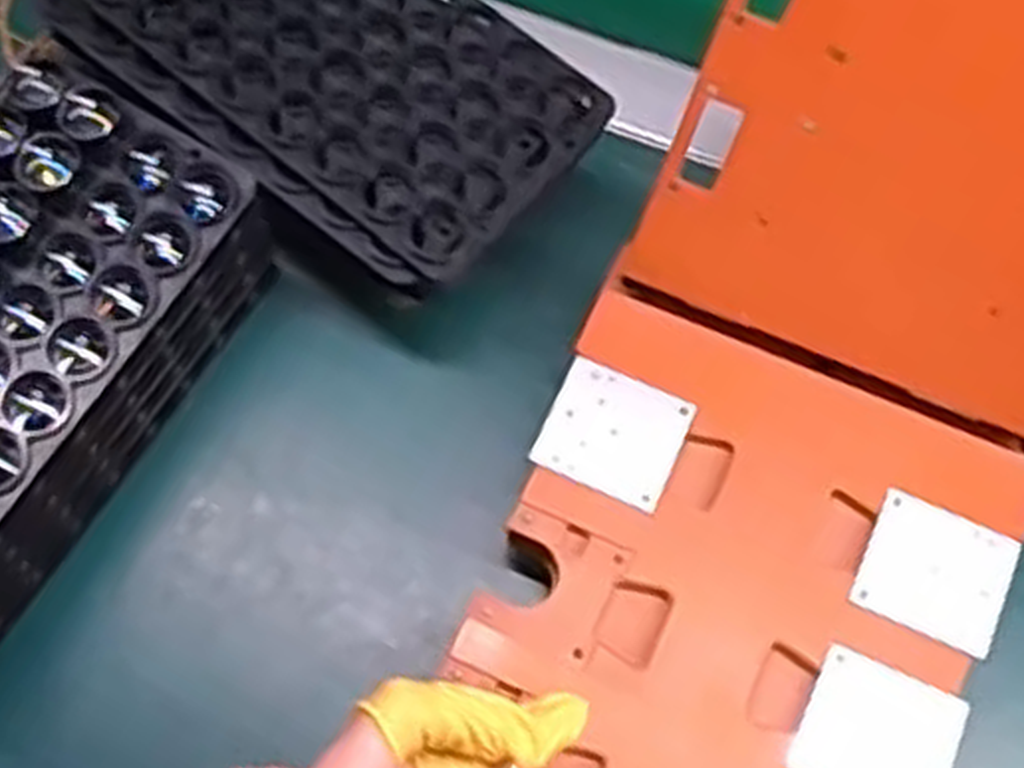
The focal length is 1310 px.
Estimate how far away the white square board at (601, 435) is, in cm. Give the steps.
Endpoints: (550, 407), (676, 461)
Actual size ≈ 5.0 cm
Apparent size = sqrt((676 - 550)^2 + (461 - 407)^2) = 137 px
Distance from the camera = focal length * actual size / apparent size = 1310 * 5.0 / 137 = 47.8 cm
